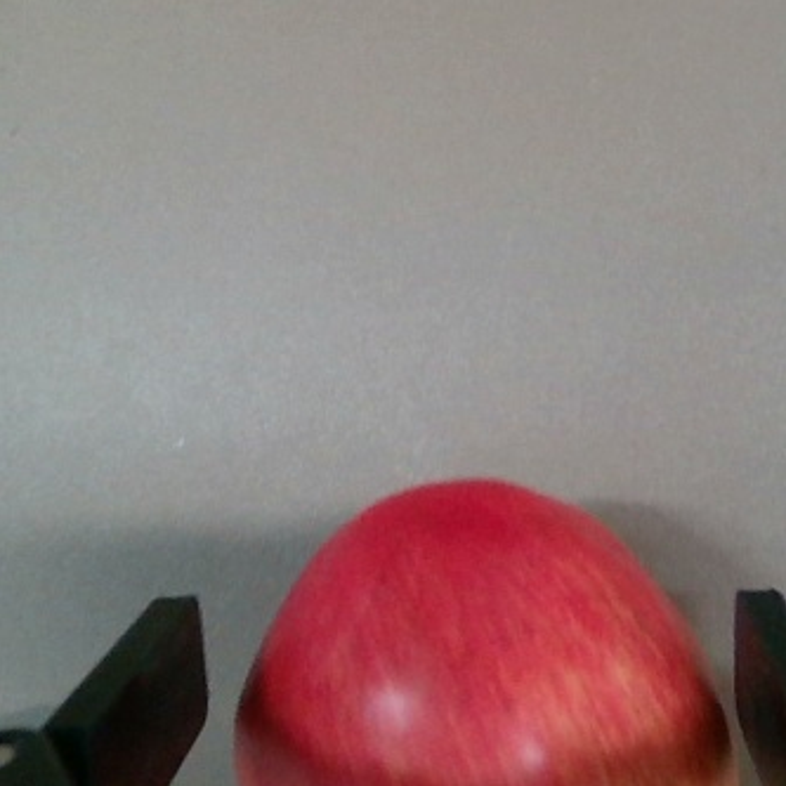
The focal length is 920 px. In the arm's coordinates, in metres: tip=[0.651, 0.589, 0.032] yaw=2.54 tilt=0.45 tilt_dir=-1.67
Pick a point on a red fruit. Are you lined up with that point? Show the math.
Red fruit: at (475, 673)
Where the gripper would land: (472, 614)
Gap right in the picture ≈ 0.014 m
Gap up in the picture ≈ -0.004 m
Picture right, in the arm's axes = (cos(yaw), sin(yaw)) = (cos(2.54), sin(2.54)) = (-0.824, 0.566)
Picture up, in the arm's axes = (-sin(yaw), cos(yaw)) = (-0.566, -0.824)
Move = gap right × picture right + gap up × picture up = 0.014 × (-0.824, 0.566) + (-0.004) × (-0.566, -0.824) = (-0.009, 0.011) m
Goal = tip + move = (0.651, 0.589) + (-0.009, 0.011) = (0.642, 0.600) m
Distance to move = √((-0.009)² + 0.011²) = 0.014 m
Lined up (within 0.02 m)? 0.014 < 0.02, so yes
